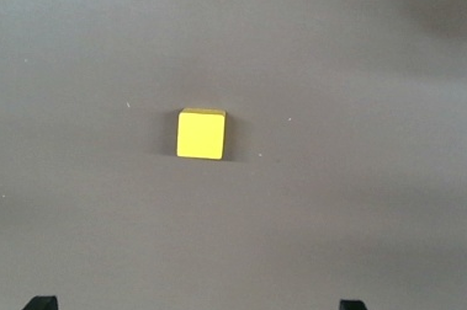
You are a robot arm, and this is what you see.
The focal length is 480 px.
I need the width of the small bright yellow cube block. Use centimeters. 5.0 centimetres.
